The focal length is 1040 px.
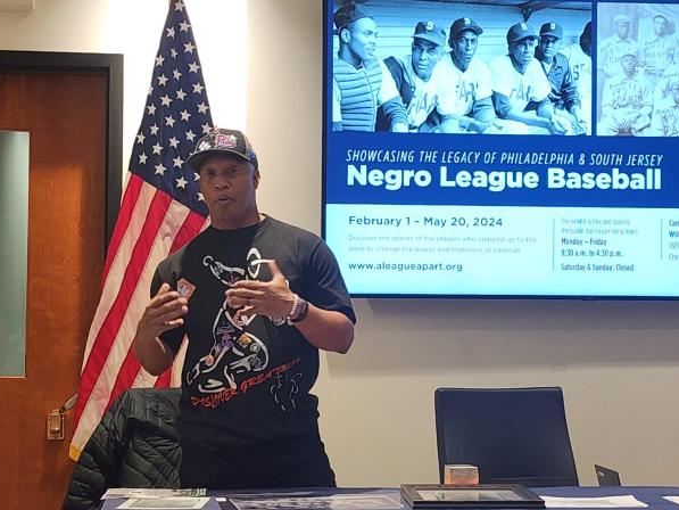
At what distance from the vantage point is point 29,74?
440 centimetres

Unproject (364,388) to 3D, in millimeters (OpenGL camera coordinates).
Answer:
(103, -547, -4273)

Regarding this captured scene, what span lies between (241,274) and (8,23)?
208 centimetres

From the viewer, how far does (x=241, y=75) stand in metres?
4.30

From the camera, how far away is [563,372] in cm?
432

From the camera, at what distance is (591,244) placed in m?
4.24

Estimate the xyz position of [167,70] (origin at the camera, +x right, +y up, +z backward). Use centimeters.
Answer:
(-68, 73, -416)

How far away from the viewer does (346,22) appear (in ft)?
13.8

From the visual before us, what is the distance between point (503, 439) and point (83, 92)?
232 cm

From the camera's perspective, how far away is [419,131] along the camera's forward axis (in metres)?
4.21

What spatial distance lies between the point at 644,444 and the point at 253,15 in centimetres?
240

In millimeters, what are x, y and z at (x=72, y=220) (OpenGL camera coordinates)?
(-1111, 144, -4396)

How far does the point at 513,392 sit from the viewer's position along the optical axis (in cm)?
332

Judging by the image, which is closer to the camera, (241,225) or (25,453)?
(241,225)

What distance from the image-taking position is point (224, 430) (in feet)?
8.92

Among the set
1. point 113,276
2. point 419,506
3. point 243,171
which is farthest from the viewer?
point 113,276

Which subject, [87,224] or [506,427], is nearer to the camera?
[506,427]

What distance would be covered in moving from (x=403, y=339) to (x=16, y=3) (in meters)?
2.08

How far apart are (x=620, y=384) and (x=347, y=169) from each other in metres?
1.46

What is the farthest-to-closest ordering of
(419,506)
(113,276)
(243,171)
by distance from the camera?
(113,276) → (243,171) → (419,506)

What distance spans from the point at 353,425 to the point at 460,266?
0.78 metres

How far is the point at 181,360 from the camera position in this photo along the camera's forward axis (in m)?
4.22

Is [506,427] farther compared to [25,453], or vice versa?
[25,453]
